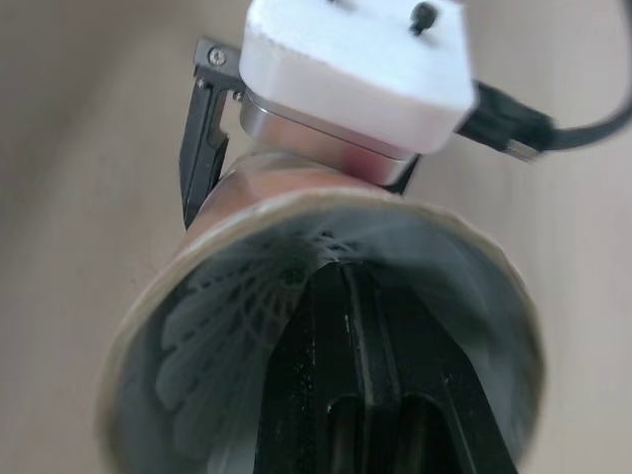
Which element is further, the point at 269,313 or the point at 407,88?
the point at 269,313

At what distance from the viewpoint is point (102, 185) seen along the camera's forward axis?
0.610 feet

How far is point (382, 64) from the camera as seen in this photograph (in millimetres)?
77

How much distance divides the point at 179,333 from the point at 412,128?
61 millimetres

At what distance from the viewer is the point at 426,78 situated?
0.079 metres

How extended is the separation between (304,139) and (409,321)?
1.85 inches

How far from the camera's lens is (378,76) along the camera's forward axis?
0.076 metres

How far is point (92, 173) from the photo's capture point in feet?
0.607

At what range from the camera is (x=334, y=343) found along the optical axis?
6.3cm

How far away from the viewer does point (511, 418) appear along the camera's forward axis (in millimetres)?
69

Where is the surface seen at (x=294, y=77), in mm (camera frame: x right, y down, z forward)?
(-4, -31, 77)

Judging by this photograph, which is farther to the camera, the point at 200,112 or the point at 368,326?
the point at 200,112

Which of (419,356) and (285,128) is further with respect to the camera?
(285,128)

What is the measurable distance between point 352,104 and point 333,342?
1.82 inches

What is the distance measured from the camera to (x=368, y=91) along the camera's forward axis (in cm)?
7.7

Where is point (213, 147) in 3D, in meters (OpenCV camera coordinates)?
(-0.036, -0.031, 0.140)

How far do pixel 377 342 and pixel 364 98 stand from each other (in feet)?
0.152

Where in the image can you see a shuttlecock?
[222,327]
